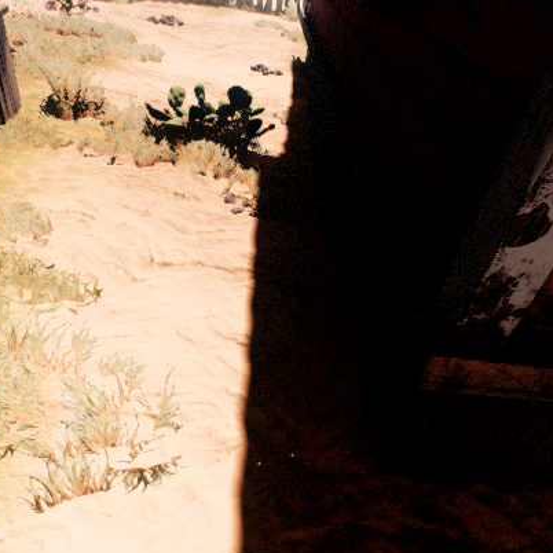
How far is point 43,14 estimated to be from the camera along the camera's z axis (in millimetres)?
8270

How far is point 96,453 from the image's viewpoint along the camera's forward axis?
1834 millimetres

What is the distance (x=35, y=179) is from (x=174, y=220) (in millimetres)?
1193

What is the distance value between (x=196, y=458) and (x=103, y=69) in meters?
6.43

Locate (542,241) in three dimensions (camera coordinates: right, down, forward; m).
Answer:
(0.67, -0.08, 1.10)

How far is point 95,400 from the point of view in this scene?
2036mm

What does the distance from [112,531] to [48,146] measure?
12.4 feet

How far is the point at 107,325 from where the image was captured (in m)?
2.52

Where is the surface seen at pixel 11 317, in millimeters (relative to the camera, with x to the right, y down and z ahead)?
(-1437, 242, 2438)

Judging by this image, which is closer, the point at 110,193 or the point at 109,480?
the point at 109,480

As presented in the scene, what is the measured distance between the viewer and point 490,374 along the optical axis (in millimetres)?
1256

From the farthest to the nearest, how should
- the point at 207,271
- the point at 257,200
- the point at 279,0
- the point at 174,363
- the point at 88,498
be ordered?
the point at 279,0 > the point at 257,200 > the point at 207,271 > the point at 174,363 > the point at 88,498

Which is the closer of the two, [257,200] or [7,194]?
[7,194]

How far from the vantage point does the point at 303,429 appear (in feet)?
6.83

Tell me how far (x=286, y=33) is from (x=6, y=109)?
707 centimetres

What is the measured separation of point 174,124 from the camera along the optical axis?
4.61 m

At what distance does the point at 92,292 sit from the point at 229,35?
8745mm

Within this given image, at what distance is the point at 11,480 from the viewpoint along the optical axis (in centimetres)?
167

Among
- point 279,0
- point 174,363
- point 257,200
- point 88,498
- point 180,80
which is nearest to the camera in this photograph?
point 88,498

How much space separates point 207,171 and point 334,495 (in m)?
3.44

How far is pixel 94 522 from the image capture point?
1590mm

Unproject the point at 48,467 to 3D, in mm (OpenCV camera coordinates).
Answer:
(-886, 750, 1651)

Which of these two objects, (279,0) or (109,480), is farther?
(279,0)
